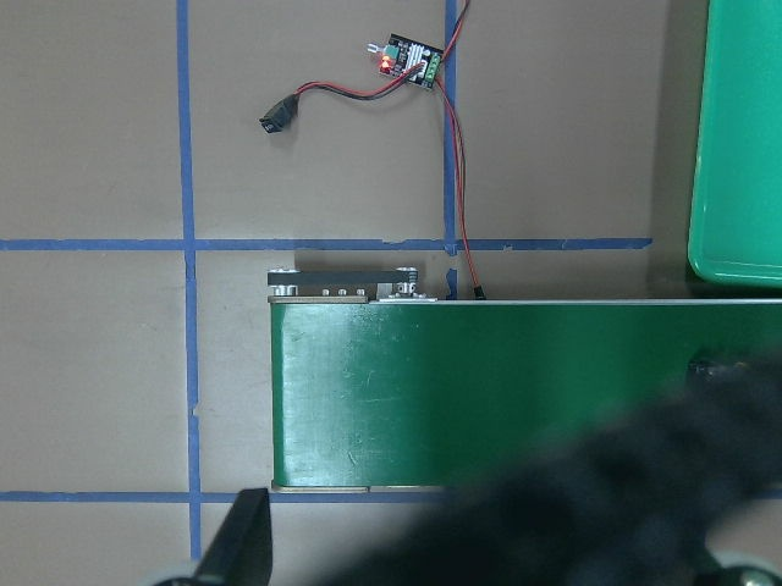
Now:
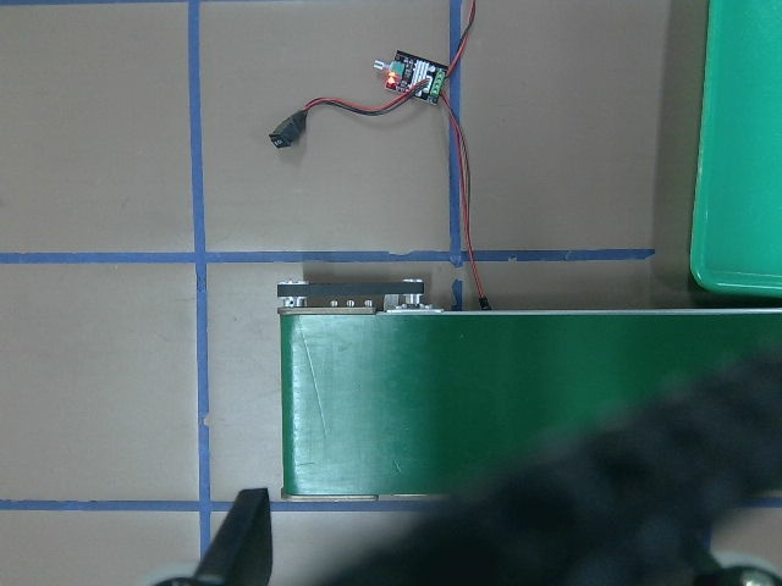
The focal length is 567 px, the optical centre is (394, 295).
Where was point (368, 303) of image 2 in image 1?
[360, 292]
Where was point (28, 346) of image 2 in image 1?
[14, 334]
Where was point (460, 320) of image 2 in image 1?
[453, 310]
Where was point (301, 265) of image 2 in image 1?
[292, 253]
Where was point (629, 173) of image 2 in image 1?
[627, 161]
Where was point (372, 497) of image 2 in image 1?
[364, 489]
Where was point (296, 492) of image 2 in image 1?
[287, 483]
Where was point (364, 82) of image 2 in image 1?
[357, 66]
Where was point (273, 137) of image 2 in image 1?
[263, 122]
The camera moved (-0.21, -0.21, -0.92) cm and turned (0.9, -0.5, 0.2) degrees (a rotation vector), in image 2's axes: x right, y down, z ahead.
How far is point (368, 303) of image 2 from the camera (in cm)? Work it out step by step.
Match in image 1: (360, 292)
Lens distortion: small
Corrected for the turn = (360, 292) rotated by (-0.9, 0.5, -0.2) degrees = (365, 301)
Disparity in x = 365 - 368 = -3 px, too small to triangulate
Depth by eye ≈ 46.5 cm
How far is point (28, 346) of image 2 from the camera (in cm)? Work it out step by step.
Match in image 1: (14, 334)
Lens distortion: small
Corrected for the turn = (14, 334) rotated by (-0.9, 0.5, -0.2) degrees = (21, 344)
Disparity in x = 21 - 28 = -7 px, too small to triangulate
Depth by eye ≈ 53.6 cm
